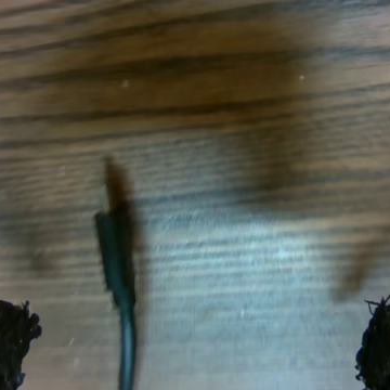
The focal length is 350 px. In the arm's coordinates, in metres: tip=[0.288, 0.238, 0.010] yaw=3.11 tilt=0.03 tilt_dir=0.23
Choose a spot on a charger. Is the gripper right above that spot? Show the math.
Charger: at (115, 255)
Spot straight below the gripper: (201, 281)
Offset right in the image ≈ -0.024 m
Offset up in the image ≈ 0.013 m
Image right, in the arm's axes = (cos(yaw), sin(yaw)) = (cos(3.11), sin(3.11)) = (-1.000, 0.032)
Image up, in the arm's axes = (-sin(yaw), cos(yaw)) = (-0.032, -1.000)
Move = offset right * image right + offset up * image up = -0.024 * (-1.000, 0.032) + 0.013 * (-0.032, -1.000) = (0.024, -0.014) m
New position = tip + move = (0.288, 0.238) + (0.024, -0.014) = (0.312, 0.224) m
Length of the move = sqrt(0.024^2 + (-0.014)^2) = 0.028 m
Lined up (within 0.02 m)? 0.028 >= 0.02, so no
